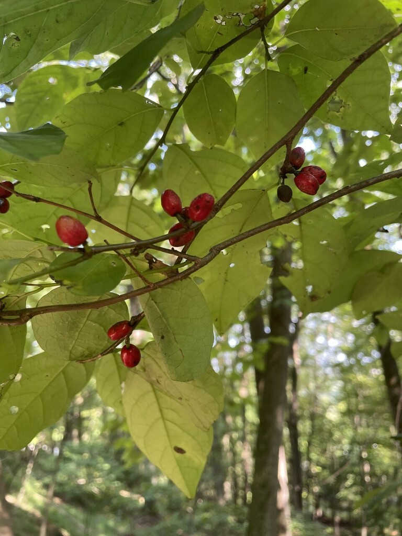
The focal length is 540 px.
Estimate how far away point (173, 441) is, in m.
0.235
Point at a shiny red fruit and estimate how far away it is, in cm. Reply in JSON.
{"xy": [70, 230], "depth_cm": 14.7}
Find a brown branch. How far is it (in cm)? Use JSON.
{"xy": [106, 224], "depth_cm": 16.0}
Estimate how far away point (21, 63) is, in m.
0.187
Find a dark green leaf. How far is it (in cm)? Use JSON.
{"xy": [144, 53], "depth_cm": 15.5}
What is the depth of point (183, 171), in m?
0.254
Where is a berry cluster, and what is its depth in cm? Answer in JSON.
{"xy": [185, 214], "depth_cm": 17.7}
